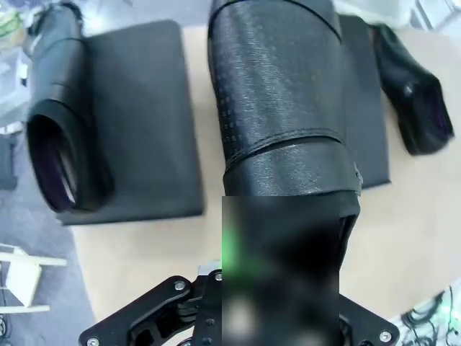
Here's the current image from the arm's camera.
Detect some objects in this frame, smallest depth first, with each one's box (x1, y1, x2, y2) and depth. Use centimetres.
1. black rectangular mat: [58, 21, 204, 225], 30.2 cm
2. black rectangular mat: [340, 16, 390, 188], 33.1 cm
3. white stool: [0, 243, 67, 314], 103.5 cm

